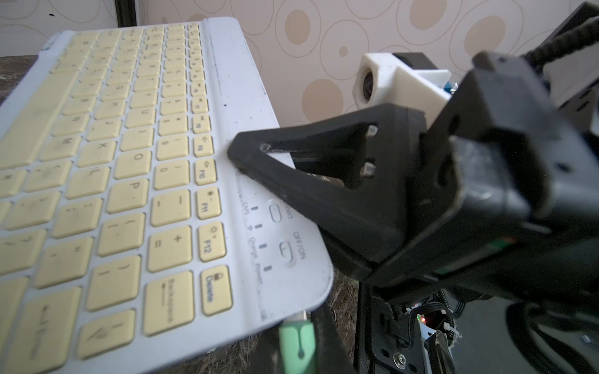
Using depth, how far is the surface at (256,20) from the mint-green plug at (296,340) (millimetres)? It's about 577 mm.
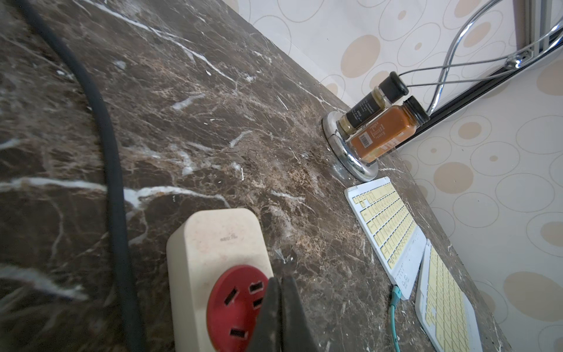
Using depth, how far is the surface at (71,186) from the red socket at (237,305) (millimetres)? It's about 98 mm.
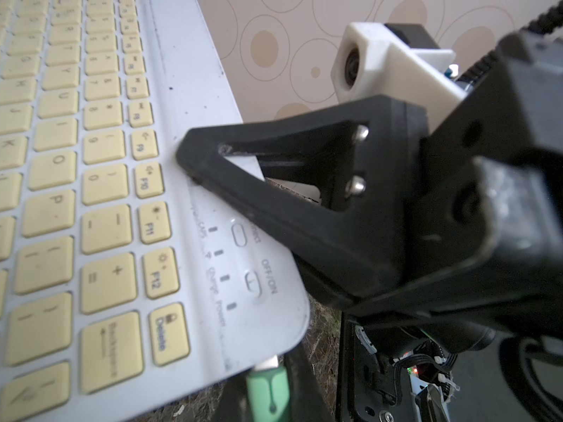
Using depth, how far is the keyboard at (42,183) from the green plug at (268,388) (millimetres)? It's about 98 mm.
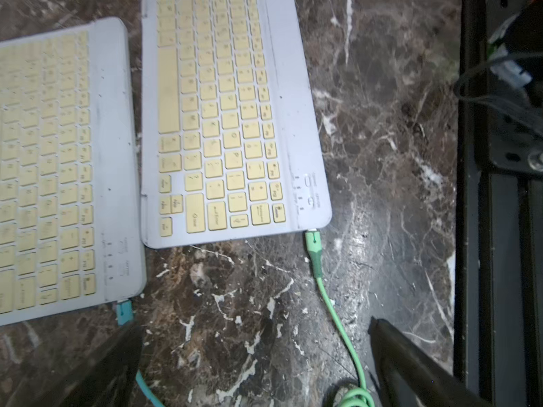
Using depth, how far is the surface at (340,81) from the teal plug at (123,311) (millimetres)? It's about 251 mm.
